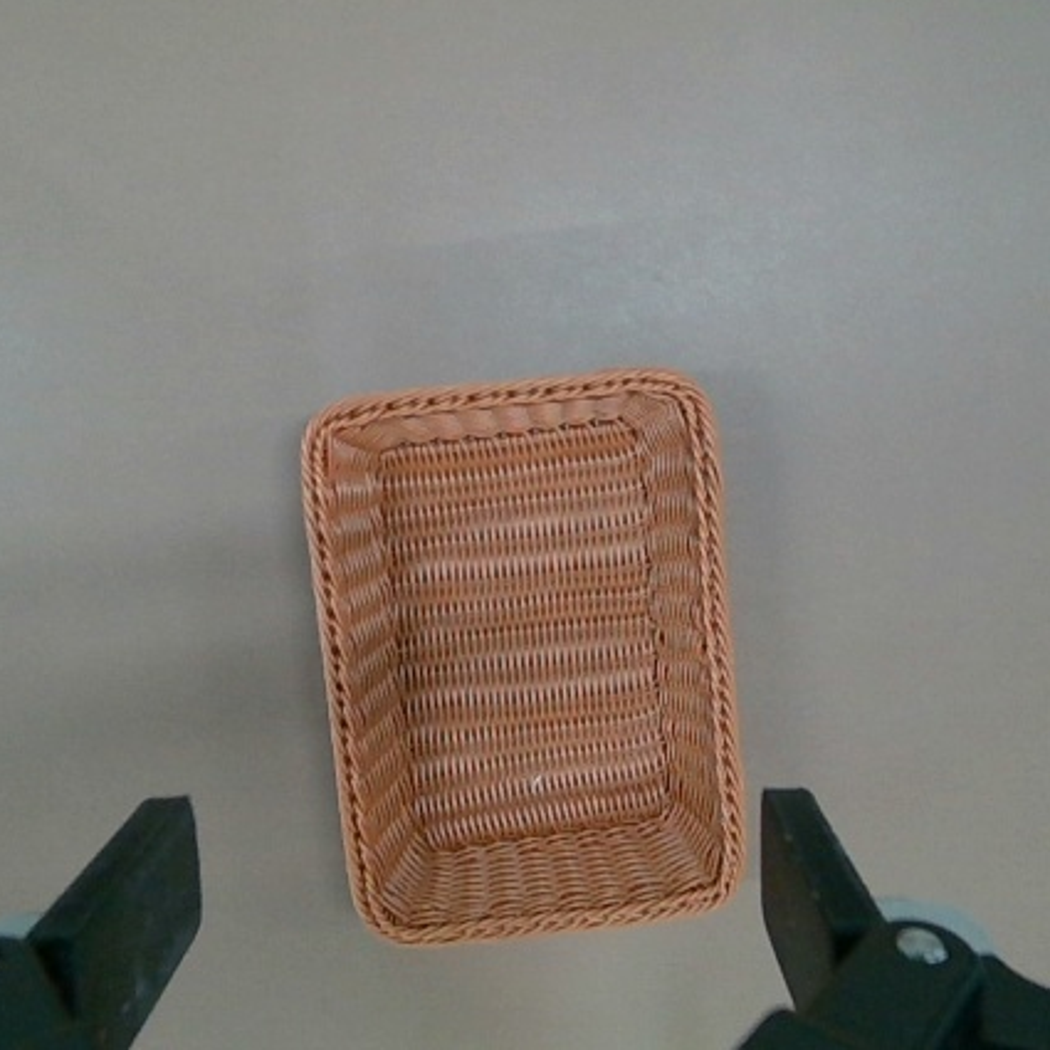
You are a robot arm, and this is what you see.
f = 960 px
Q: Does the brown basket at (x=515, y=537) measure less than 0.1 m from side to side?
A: no
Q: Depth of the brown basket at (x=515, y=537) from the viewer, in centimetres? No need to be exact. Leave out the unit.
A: 62
